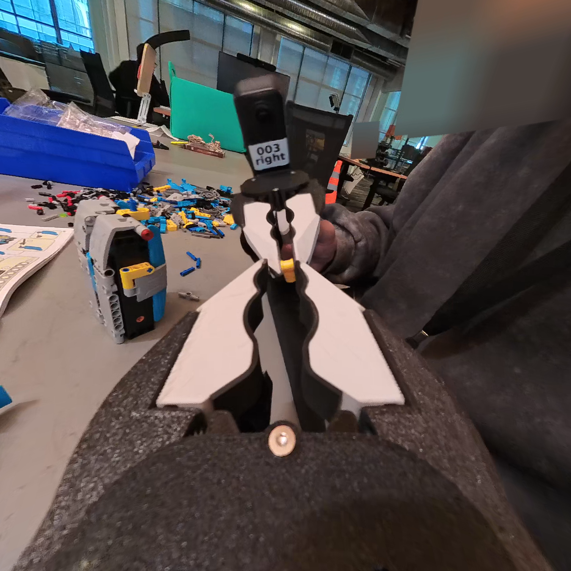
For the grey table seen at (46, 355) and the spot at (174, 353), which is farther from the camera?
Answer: The grey table seen at (46, 355).
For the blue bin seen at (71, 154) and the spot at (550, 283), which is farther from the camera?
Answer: The blue bin seen at (71, 154).
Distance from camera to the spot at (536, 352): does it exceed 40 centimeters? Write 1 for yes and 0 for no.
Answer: 0
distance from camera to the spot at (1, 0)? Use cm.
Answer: 398.3 centimeters.
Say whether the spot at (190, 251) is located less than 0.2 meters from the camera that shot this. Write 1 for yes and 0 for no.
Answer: 0
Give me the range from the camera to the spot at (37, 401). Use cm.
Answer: 17.0 centimeters.
